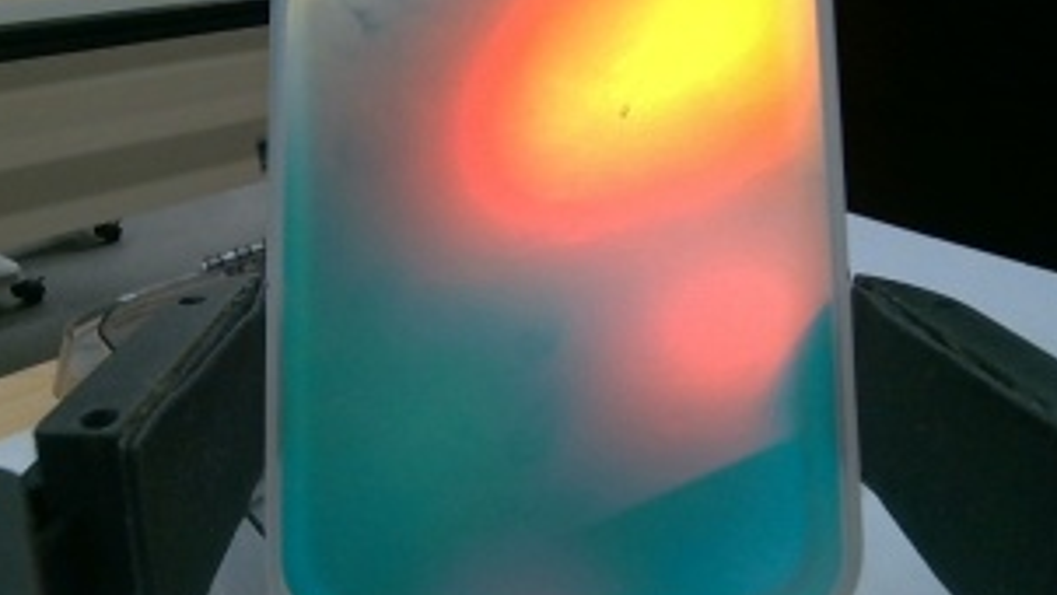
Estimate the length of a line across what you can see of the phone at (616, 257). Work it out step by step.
Actual span ≈ 6.5 cm
Opposite edges: (271, 257), (841, 257)
Span in the image = 841 - 271 = 570 px
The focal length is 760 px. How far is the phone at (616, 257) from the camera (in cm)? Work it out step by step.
Distance from the camera = focal length * actual span / span in the image = 760 * 6.5 / 570 = 8.7 cm
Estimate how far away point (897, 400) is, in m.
0.088
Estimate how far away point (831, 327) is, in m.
0.085
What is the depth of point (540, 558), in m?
0.082
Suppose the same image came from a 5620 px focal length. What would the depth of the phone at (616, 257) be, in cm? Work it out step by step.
Distance from the camera = focal length * actual span / span in the image = 5620 * 6.5 / 570 = 64.1 cm
